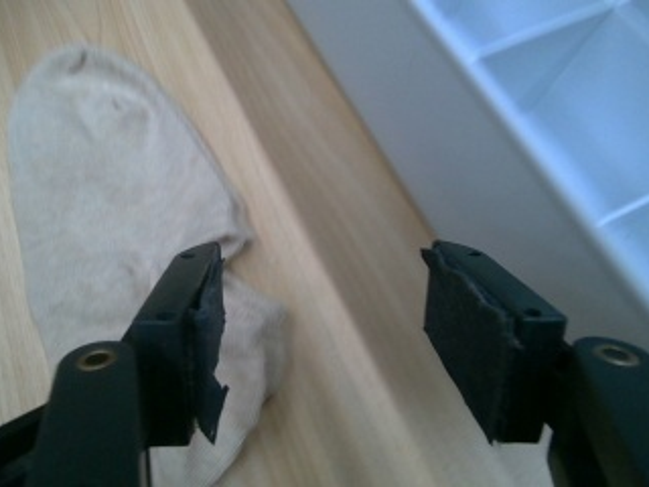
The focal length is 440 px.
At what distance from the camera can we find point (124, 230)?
17.8 cm

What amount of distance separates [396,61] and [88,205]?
0.447ft

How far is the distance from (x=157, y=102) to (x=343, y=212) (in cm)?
10.3

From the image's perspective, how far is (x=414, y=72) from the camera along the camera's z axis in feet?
0.44

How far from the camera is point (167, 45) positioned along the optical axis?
215mm

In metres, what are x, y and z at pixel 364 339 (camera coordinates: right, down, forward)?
(0.015, 0.036, 0.168)

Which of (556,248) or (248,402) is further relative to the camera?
(248,402)

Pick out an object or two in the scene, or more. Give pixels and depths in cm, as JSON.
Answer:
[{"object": "sock", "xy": [106, 203], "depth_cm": 18.1}]

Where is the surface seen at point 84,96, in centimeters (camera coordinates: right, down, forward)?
(-11.5, -7.0, 20.1)

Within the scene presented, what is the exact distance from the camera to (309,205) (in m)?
0.19

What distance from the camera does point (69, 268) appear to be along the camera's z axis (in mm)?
170

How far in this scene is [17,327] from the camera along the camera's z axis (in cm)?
16.0

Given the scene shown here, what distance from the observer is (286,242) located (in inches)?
7.10

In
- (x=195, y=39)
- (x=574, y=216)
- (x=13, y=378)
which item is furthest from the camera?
(x=195, y=39)

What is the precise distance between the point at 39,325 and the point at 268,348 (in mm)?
90

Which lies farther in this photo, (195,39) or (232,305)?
(195,39)

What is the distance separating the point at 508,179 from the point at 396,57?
0.181ft

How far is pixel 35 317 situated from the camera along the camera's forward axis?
0.16 m
